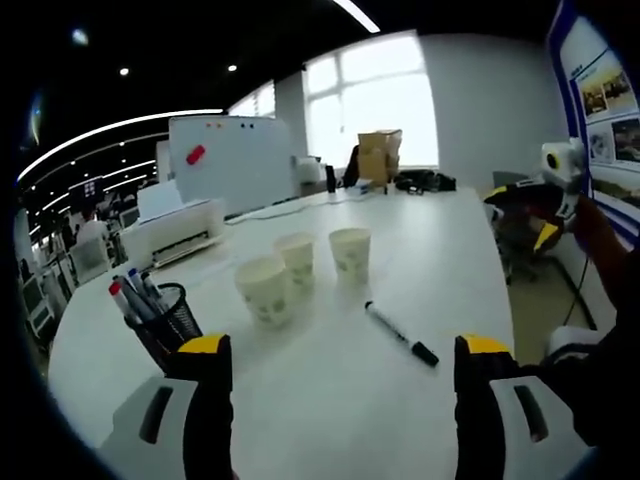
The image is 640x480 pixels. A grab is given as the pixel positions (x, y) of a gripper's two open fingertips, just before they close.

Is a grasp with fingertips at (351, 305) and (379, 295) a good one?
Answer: No

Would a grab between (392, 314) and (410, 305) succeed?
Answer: No

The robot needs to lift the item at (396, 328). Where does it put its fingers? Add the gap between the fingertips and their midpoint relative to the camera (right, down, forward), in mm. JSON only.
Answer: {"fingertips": [[386, 340], [410, 326]], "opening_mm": 38, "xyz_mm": [75, 113, 233]}

